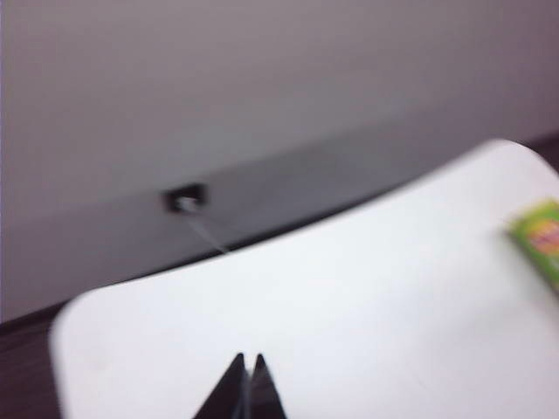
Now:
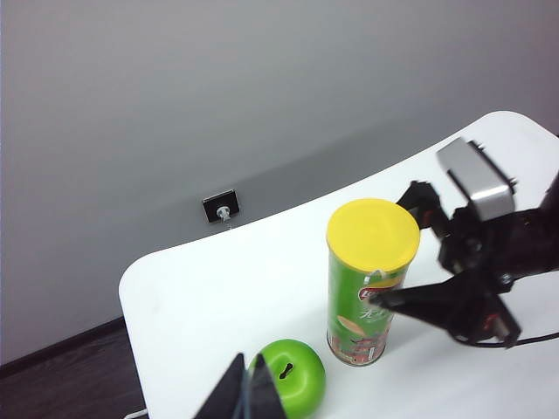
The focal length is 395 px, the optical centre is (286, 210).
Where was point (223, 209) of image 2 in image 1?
[187, 201]
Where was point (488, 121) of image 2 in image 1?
[498, 158]
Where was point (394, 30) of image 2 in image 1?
[404, 28]
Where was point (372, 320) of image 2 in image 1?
out of view
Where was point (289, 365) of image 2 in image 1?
out of view
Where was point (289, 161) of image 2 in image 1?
[268, 155]
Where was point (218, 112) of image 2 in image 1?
[194, 99]
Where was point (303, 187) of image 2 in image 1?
[279, 182]
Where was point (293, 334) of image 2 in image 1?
hidden
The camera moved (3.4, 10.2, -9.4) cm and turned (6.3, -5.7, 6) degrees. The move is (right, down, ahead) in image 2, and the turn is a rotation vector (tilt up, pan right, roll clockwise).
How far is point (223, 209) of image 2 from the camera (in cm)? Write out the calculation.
Match in image 1: (187, 201)
Lens distortion: small
Without the rotation = (187, 201) rotated by (-6.3, 5.7, -6) degrees = (229, 252)
Disparity in y = 252 − 209 = 43 px
Pixels from centre = 252 − 210 = 42 px
Depth = (focal length × move down − pixels from centre × move ahead) ÷ disparity = (395 × 10.2 − 42 × (-9.4)) ÷ 43 = (4029 − (-394.8)) ÷ 43 = 4423.8 ÷ 43 = 102.9 cm
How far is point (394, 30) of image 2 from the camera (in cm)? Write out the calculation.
Match in image 1: (404, 28)
Lens distortion: small
Without the rotation = (404, 28) rotated by (-6.3, 5.7, -6) degrees = (424, 60)
Disparity in x = 424 − 394 = 30 px
Pixels from centre = 424 − 286 = 138 px
Depth = (focal length × move right − pixels from centre × move ahead) ÷ disparity = (395 × 3.4 − 138 × (-9.4)) ÷ 30 = (1343 − (-1297.2)) ÷ 30 = 2640.2 ÷ 30 = 88.0 cm
